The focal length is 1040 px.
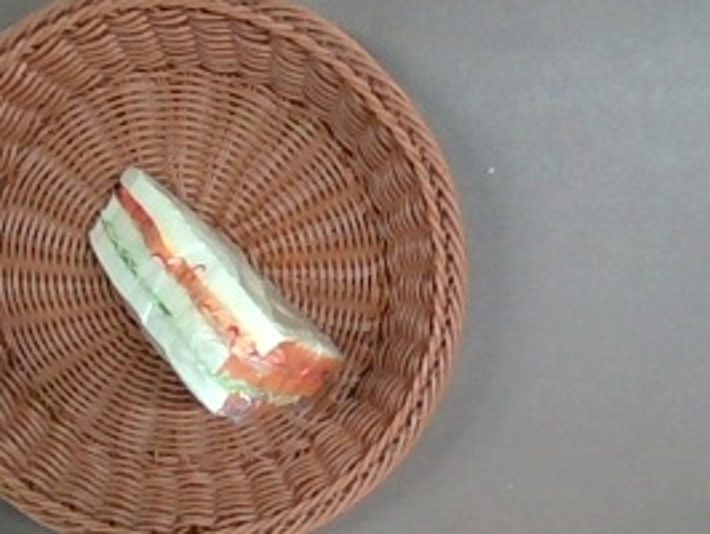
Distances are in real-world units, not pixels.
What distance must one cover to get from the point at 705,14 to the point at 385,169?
195 mm

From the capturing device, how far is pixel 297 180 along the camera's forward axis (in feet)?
1.84

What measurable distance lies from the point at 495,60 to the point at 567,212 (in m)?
0.09

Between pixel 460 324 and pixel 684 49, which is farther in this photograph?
pixel 684 49

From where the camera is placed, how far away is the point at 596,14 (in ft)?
1.90

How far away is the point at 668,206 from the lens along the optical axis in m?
0.59

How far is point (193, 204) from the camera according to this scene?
554mm

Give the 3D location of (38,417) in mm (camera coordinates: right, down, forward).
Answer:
(-175, 83, 562)

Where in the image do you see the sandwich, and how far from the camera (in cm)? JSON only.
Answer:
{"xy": [212, 297], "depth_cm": 47.9}

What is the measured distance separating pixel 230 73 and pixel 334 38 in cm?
6.8

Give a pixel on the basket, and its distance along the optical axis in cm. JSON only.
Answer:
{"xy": [6, 241], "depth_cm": 56.1}

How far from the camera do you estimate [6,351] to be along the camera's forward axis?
565 millimetres

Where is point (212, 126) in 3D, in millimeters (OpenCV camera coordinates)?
(-75, -72, 558)

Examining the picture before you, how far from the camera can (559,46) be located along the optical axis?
57.8cm

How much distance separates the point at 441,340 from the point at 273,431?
113mm

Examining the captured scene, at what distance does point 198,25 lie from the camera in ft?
1.73

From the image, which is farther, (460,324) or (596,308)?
(596,308)

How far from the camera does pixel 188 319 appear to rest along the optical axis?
19.01 inches
